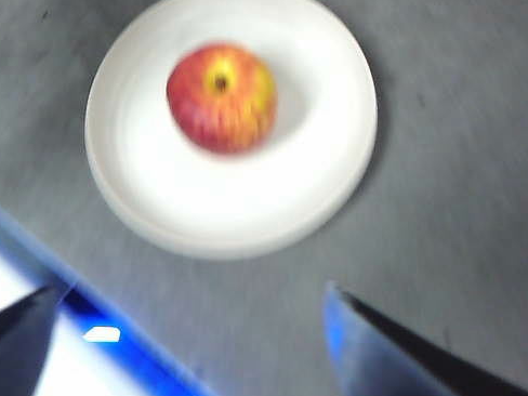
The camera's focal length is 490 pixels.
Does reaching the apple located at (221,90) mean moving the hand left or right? I'd say right.
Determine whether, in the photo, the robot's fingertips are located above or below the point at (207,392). The robot's fingertips appear above the point at (207,392) in the photo.
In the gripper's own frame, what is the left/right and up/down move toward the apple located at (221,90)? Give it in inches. It's 0.5 inches right and 1.2 inches up in the gripper's frame.
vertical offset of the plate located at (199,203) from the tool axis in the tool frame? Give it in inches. For the arm to point straight at the plate located at (199,203), its up/down shift in the tool frame is 2.1 inches down.
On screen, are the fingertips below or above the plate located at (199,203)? The fingertips appear below the plate located at (199,203) in the shot.
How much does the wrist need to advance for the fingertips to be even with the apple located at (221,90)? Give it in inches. Around 7.3 inches forward.
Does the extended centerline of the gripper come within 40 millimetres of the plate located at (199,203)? No
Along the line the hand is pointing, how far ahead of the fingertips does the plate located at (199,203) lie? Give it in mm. Roughly 210 millimetres ahead of the tips.
